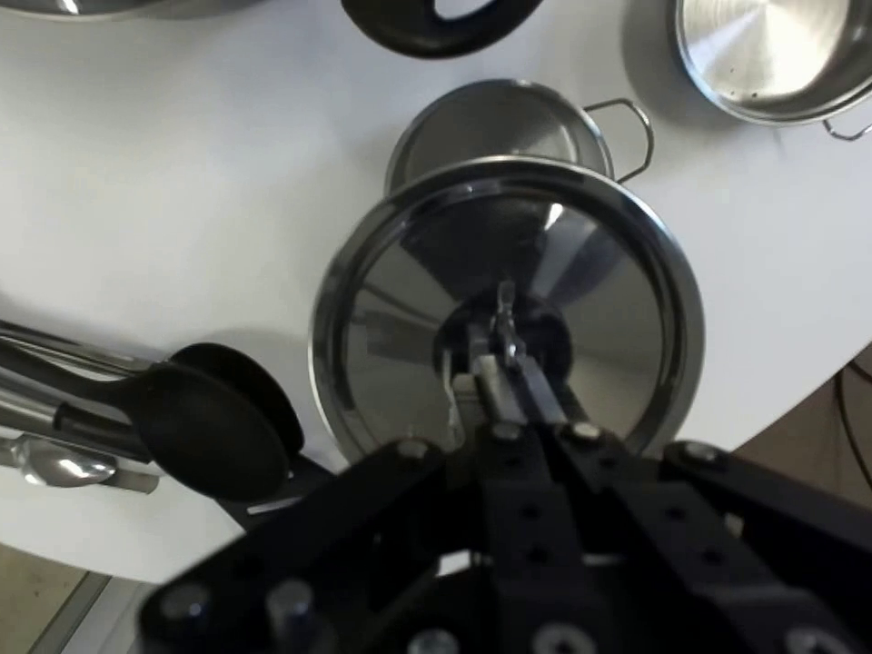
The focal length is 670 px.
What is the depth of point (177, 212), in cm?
37.4
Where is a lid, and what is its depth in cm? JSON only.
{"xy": [523, 221], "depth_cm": 18.6}
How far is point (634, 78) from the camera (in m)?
0.320
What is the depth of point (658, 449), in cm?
19.7
